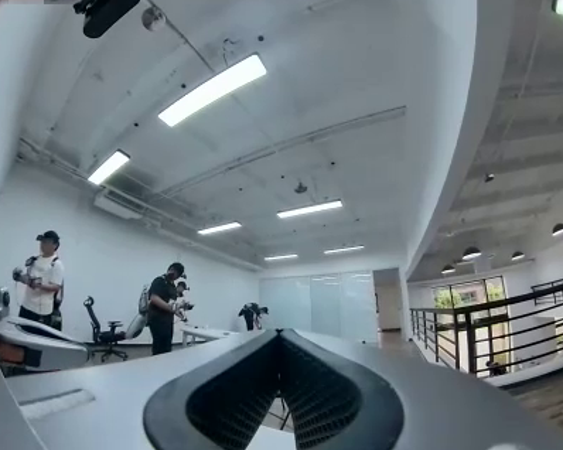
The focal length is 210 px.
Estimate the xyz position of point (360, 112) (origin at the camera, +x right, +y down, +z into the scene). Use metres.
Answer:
(1.026, -1.468, 2.525)

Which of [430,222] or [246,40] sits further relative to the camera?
[430,222]

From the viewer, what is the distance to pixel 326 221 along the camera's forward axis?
6025 millimetres

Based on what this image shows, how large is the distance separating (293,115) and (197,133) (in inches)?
56.12

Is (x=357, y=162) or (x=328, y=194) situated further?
(x=328, y=194)

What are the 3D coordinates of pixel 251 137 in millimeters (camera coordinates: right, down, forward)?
(-449, -1293, 3028)

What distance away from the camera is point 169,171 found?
3718 mm

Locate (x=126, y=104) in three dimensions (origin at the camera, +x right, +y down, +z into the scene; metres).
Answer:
(-2.056, -1.621, 2.252)

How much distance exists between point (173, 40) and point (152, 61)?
381 mm

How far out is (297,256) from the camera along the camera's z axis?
668.2 centimetres

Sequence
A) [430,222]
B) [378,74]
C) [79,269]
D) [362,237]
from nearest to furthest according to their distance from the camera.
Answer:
[378,74]
[430,222]
[79,269]
[362,237]

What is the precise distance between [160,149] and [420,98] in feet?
12.049

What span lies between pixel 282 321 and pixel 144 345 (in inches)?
152.37

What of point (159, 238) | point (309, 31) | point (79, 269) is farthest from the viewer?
point (159, 238)

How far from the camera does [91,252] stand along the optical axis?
12.064 ft

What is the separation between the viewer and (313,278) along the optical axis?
21.316 ft

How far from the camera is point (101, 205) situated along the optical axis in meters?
3.834

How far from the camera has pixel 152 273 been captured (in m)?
4.739

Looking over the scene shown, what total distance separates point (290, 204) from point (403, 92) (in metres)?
3.387

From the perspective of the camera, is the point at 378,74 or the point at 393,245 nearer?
the point at 378,74

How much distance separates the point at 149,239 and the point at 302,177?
404.1 cm

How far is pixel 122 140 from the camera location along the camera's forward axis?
2847 mm

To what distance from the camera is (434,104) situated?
1492 millimetres
